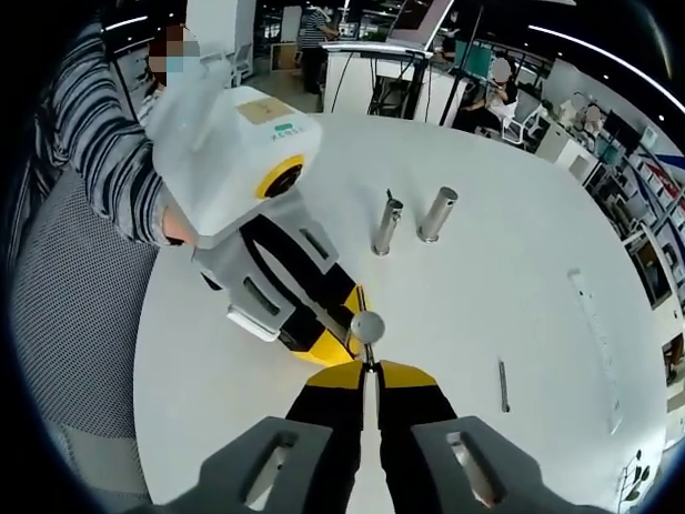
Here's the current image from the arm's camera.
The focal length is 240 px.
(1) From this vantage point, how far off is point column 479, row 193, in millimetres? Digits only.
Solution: 323
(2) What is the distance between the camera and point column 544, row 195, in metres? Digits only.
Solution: 0.371
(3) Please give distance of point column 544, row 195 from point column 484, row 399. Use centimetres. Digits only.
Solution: 47.8
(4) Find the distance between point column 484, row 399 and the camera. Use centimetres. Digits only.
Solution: 15.0
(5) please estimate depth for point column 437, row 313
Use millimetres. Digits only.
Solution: 200
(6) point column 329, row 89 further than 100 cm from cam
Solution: Yes
